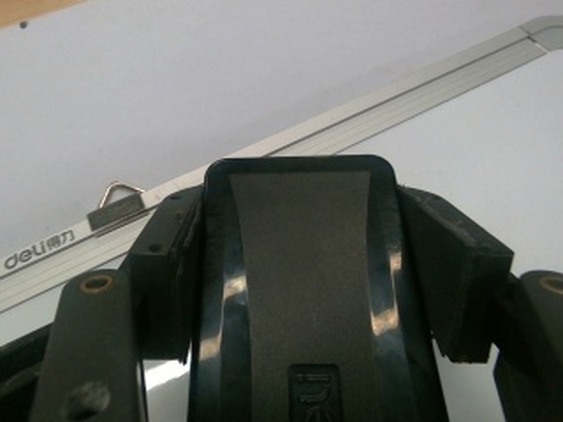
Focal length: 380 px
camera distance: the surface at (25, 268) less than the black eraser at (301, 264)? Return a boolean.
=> false
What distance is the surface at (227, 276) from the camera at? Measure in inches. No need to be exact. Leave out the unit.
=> 3
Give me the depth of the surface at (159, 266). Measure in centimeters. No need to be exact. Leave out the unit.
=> 7
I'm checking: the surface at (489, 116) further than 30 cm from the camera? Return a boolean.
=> false
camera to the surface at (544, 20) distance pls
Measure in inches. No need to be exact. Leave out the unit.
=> 7
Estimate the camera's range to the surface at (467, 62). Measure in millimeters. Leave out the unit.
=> 169
